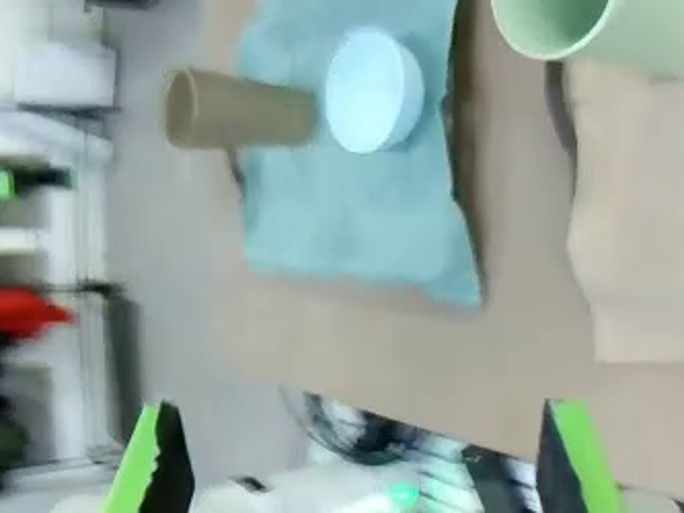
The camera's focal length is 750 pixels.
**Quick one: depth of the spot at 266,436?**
278.5 cm

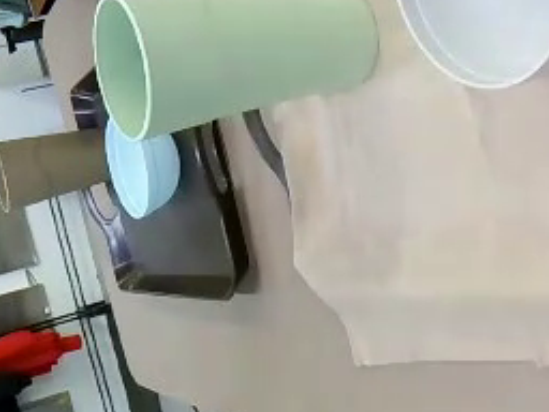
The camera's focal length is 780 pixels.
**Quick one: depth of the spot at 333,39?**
46.4 cm

